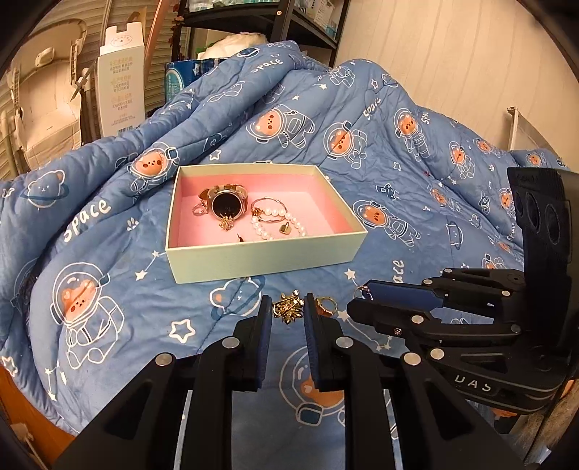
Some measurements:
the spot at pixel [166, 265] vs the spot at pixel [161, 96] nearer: the spot at pixel [166, 265]
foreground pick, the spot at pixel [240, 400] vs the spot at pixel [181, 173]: the spot at pixel [240, 400]
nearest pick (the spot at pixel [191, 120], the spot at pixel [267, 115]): the spot at pixel [191, 120]
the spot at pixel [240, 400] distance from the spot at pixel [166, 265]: 14.5 centimetres
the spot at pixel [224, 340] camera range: 8.0 centimetres
